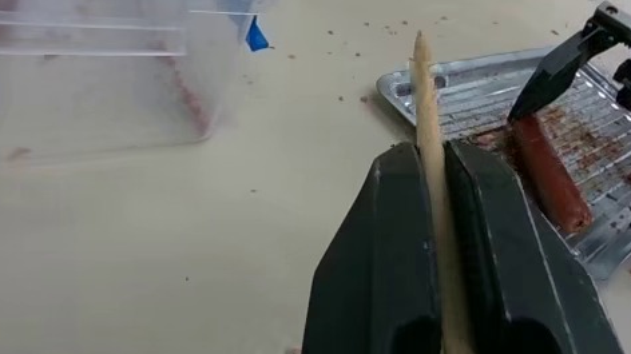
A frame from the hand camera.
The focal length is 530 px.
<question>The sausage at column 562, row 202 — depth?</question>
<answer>Close to 23.9 centimetres.</answer>
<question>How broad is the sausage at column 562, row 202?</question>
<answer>1.7 centimetres or so.</answer>
